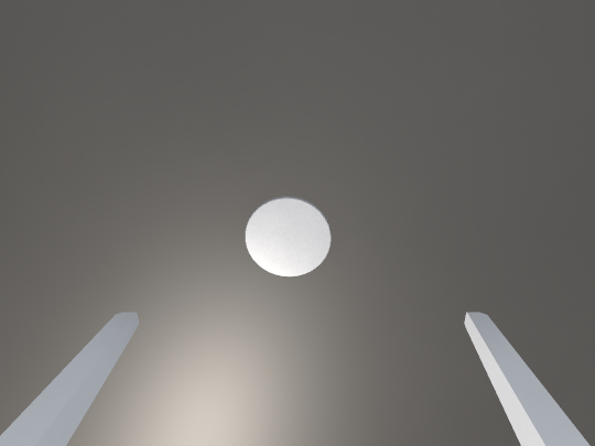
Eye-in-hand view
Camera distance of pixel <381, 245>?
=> I'd say 12.1 centimeters.
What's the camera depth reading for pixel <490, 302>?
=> Its depth is about 12.7 centimeters.
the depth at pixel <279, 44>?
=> I'd estimate 10.3 centimeters.
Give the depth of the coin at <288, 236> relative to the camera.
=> The camera is 12.0 centimeters from the coin at <288, 236>.
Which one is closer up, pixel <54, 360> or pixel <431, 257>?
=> Pixel <431, 257> is closer.
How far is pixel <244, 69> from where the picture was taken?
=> Roughly 10.5 centimeters.
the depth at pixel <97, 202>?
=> It's about 12.1 centimeters away.
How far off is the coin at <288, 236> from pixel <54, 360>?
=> Best guess: 9.5 centimeters.
